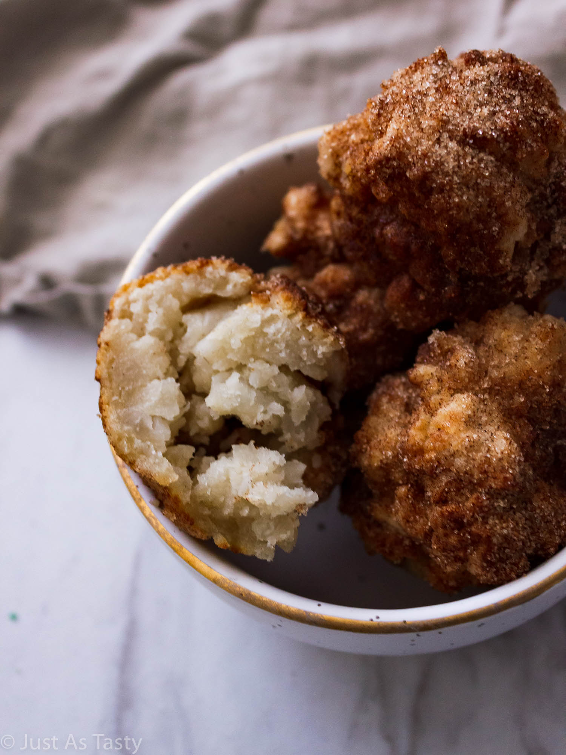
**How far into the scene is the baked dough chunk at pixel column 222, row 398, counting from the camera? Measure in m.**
Around 0.180 metres.

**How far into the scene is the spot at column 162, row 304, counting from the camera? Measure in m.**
Around 0.184 metres.

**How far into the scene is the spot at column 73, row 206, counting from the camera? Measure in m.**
Around 0.261 metres.

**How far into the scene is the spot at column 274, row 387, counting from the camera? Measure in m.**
Around 0.182 metres.

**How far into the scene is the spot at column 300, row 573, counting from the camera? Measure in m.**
Around 0.206 metres.

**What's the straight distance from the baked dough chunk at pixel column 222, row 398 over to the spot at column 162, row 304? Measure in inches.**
Around 0.8 inches.

